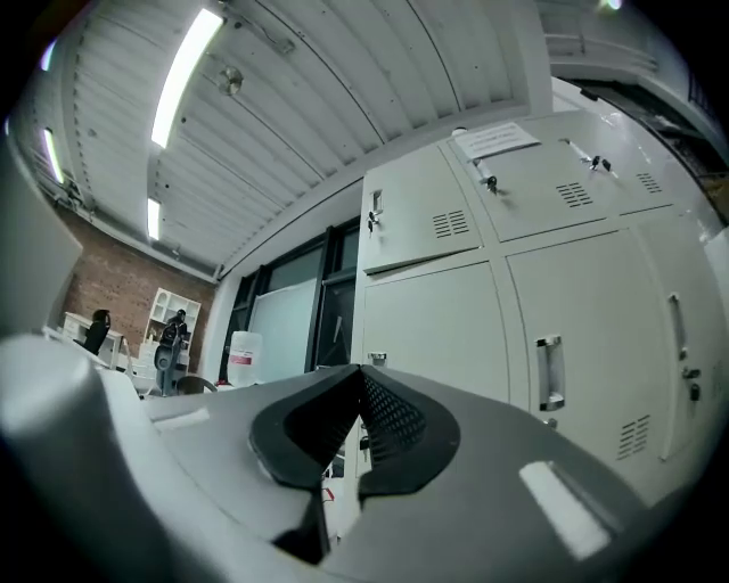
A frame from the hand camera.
the spot at pixel column 332, row 293 range from camera - 1.64 m
the spot at pixel column 213, row 368 depth value - 2.44 m
the spot at pixel column 370, row 363 range from camera - 0.32 m
estimated 3D distance, the spot at pixel column 281, row 366 to the spot at pixel column 332, row 293 - 0.99 m
depth order the spot at pixel column 324, row 144 vs the spot at pixel column 281, row 366 - farther - The spot at pixel column 281, row 366
the spot at pixel column 316, row 273 z distance from camera - 1.98 m
